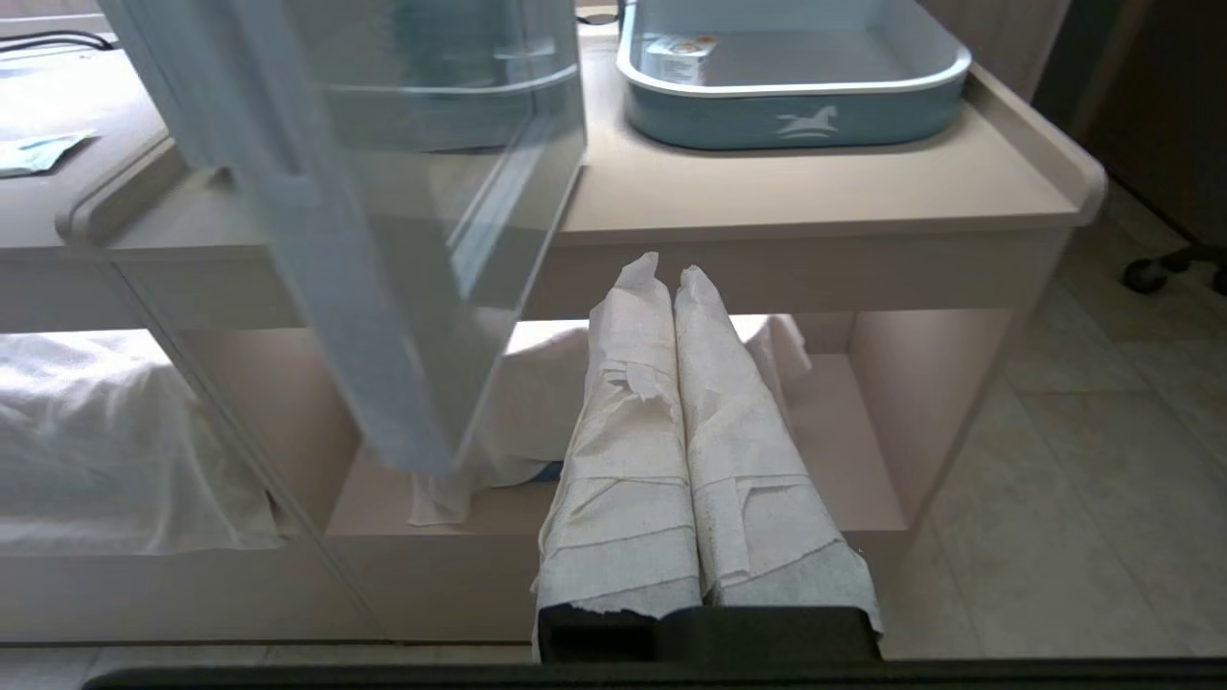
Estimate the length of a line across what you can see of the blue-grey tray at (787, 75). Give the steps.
Real span ~ 32.4 cm
Endpoints: (621, 75), (966, 75)
Apparent span = 966 - 621 = 345 px
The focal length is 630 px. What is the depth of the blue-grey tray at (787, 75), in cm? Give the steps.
Depth = focal length * real span / apparent span = 630 * 32.4 / 345 = 59.2 cm
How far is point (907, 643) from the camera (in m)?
1.116
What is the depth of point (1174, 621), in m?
1.133
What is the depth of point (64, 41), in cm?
102.9
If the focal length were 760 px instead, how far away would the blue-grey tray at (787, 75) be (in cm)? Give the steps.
Depth = focal length * real span / apparent span = 760 * 32.4 / 345 = 71.4 cm
